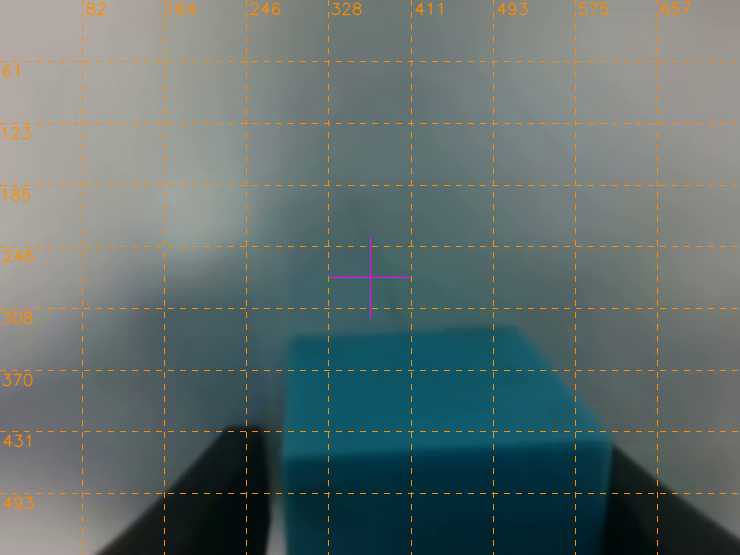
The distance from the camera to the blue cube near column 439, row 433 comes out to 9.1 cm.
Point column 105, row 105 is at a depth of 10.6 cm.
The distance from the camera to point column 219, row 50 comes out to 10.5 cm.
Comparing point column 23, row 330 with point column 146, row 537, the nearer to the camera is point column 146, row 537.
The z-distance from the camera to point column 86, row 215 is 11.0 cm.
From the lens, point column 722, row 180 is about 11.7 cm away.
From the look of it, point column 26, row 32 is 10.3 cm from the camera.
